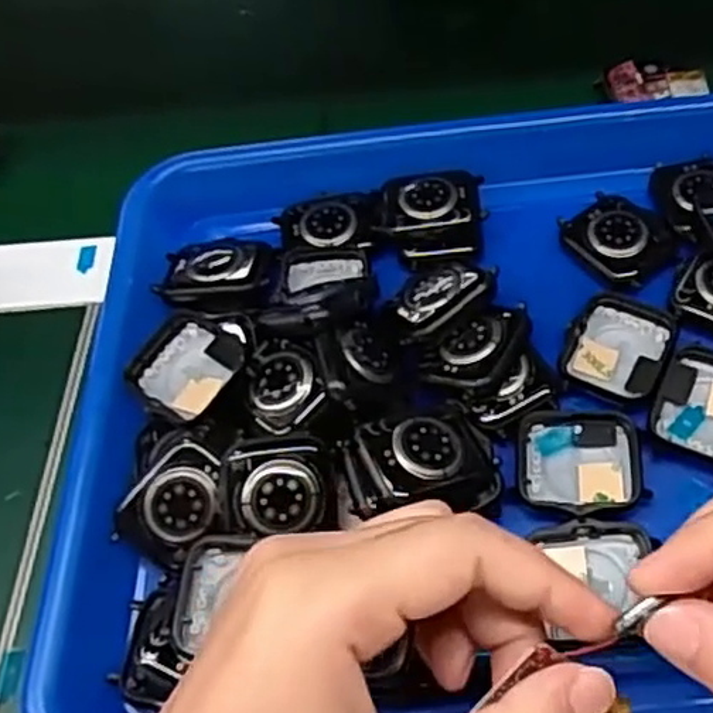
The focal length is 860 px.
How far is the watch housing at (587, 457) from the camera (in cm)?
29.9
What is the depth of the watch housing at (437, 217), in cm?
36.3
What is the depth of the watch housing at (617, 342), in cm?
32.4
